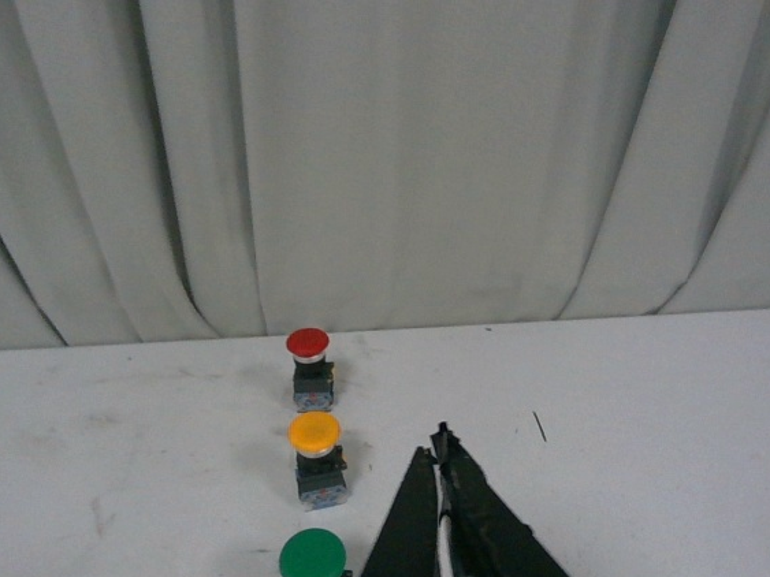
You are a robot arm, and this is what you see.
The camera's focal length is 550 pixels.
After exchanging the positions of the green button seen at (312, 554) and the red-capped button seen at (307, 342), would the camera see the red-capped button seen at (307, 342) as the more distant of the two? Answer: No.
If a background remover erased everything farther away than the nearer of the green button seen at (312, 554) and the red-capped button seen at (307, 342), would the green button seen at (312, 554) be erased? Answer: No.
